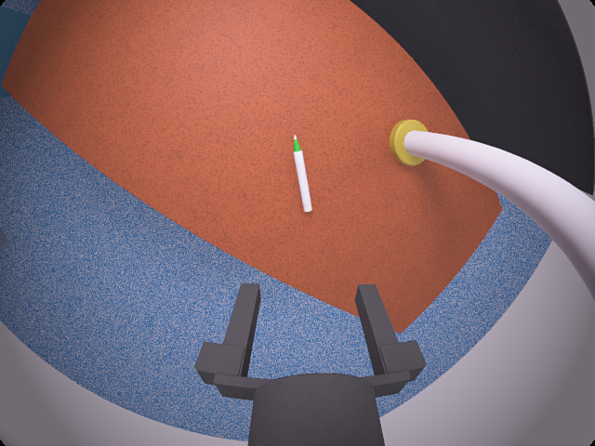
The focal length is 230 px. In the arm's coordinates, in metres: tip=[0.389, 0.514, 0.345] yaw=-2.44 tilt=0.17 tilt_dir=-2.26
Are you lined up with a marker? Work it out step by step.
Marker: at (302, 176)
Spot straight below the gripper: (278, 196)
Error right in the image ≈ 0.039 m
Error up in the image ≈ 0.039 m
Image right, in the arm's axes = (cos(yaw), sin(yaw)) = (cos(-2.44), sin(-2.44)) = (-0.764, -0.645)
Image up, in the arm's axes = (-sin(yaw), cos(yaw)) = (0.645, -0.764)
Move = error right × image right + error up × image up = 0.039 × (-0.764, -0.645) + 0.039 × (0.645, -0.764) = (-0.005, -0.055) m
Target = tip + move = (0.389, 0.514) + (-0.005, -0.055) = (0.384, 0.459) m
Distance to move = √((-0.005)² + (-0.055)²) = 0.055 m
Lined up (within 0.02 m)? 0.055 ≥ 0.02, so no
